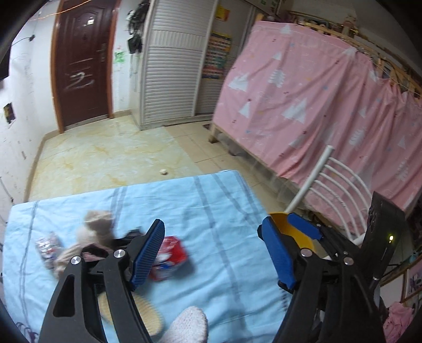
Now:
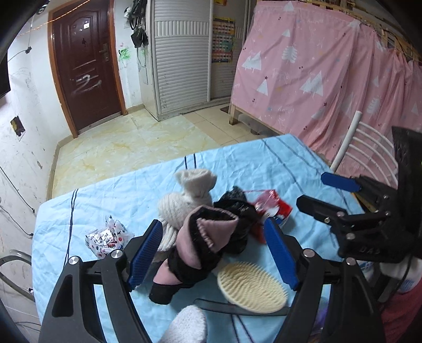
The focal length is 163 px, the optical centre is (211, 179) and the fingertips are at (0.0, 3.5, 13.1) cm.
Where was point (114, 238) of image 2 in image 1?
[50, 248]
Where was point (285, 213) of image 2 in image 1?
[176, 261]
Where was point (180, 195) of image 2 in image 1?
[88, 230]
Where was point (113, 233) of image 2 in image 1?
[50, 244]
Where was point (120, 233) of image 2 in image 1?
[54, 246]
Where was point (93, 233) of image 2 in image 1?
[40, 241]
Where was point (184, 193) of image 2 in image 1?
[90, 229]
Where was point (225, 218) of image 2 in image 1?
[106, 256]
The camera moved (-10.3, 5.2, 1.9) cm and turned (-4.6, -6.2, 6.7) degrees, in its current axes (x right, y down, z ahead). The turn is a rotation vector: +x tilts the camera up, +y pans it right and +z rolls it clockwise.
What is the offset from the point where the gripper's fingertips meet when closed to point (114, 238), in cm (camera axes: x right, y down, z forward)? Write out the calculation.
In image 1: (50, 248)
Lens distortion: too large to triangulate
Depth by eye ≈ 13.9 cm
Right of the camera ≈ -10.2 cm
Down from the camera ≈ 6.2 cm
Offset = (right, down, depth) - fingertips = (-10.2, 6.2, 13.9) - (0.0, 3.5, 13.1) = (-10.2, 2.7, 0.8) cm
Between the fingers? no
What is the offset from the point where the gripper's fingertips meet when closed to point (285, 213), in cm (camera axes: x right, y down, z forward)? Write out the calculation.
In image 1: (176, 261)
Lens distortion: too large to triangulate
Depth by eye ≈ 17.8 cm
Right of the camera ≈ 8.8 cm
Down from the camera ≈ 4.1 cm
Offset = (right, down, depth) - fingertips = (8.8, 4.1, 17.8) - (0.0, 3.5, 13.1) = (8.8, 0.6, 4.7) cm
Between the fingers? no
